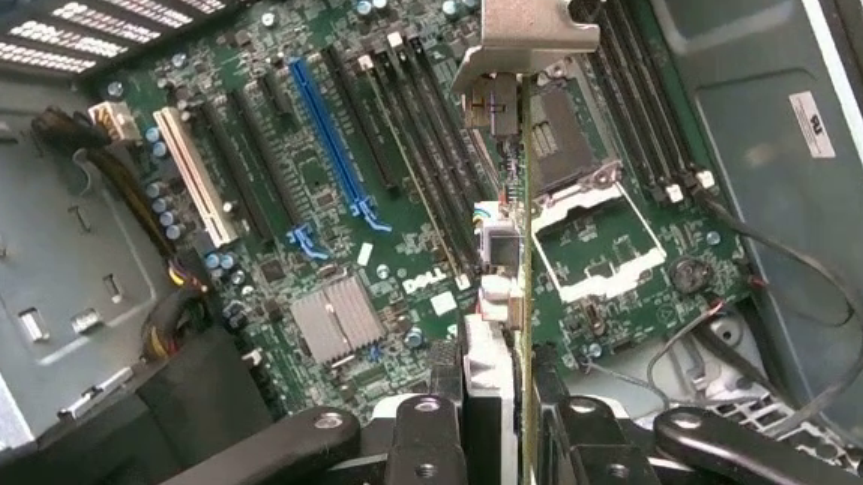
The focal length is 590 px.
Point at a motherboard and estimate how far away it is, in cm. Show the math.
Location: (309, 158)
Edge pixels: (215, 281), (669, 54)
Apparent span = √((669 − 215)² + (281 − 54)²) = 508 px
Actual span ≈ 30.8 cm
Distance = focal length × actual span ÷ apparent span = 590 × 30.8 ÷ 508 = 35.8 cm
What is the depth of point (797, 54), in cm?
24.3
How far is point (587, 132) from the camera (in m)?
0.358
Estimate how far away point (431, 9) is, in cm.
35.1
